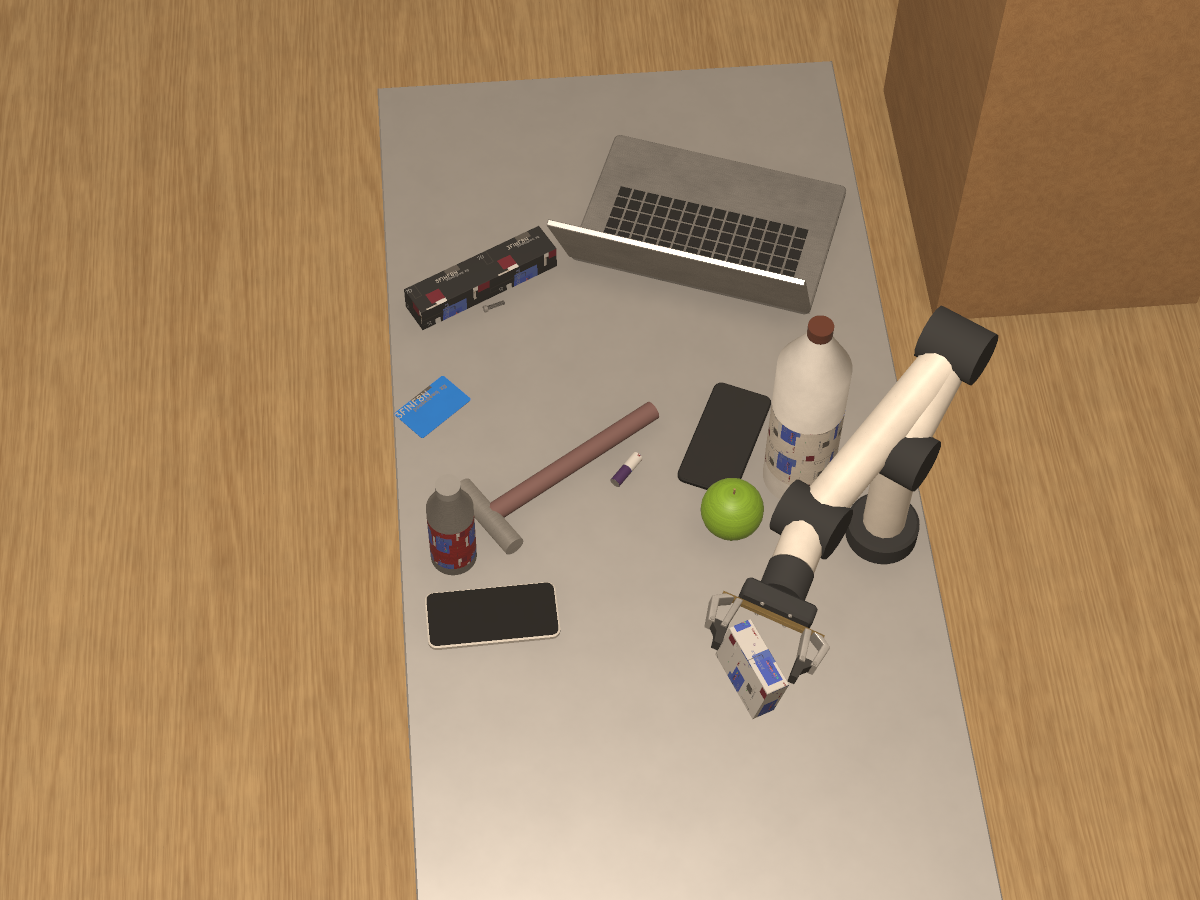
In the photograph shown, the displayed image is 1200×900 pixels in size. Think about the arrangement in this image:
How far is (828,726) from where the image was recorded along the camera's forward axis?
2.567 meters

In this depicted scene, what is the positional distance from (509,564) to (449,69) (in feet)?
5.865

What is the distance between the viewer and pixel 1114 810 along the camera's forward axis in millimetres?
3393

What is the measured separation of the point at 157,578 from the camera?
3603 mm

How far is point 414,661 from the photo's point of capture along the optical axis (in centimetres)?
260.8

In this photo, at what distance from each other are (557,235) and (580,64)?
152.4 cm

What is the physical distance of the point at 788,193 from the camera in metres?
2.998

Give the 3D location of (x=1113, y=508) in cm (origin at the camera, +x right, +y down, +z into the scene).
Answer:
(86.2, 9.8, 369.7)

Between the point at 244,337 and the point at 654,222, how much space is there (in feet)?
3.779

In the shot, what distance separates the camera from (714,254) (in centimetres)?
293.7

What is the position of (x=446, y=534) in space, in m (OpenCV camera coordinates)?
(-0.181, 0.100, 2.595)

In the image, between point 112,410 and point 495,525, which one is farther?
point 112,410

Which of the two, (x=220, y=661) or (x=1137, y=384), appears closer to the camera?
(x=220, y=661)

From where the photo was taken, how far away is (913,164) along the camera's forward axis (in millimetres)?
3985

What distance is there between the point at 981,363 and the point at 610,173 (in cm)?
70.6

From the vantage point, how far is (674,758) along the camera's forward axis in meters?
2.542
